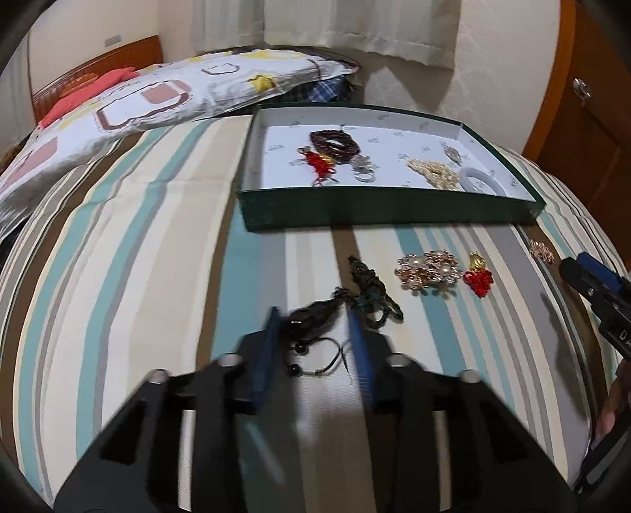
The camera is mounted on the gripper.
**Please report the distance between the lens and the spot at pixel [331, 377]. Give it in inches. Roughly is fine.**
4 in.

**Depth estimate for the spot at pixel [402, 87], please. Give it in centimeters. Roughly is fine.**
Looks like 72 cm.

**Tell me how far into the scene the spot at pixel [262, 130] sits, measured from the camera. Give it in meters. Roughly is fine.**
It's roughly 0.29 m from the lens.

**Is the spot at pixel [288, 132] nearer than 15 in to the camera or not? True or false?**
True

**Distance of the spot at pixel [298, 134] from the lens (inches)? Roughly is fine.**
The depth is 11 in.

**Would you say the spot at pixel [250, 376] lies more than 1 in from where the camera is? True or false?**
True

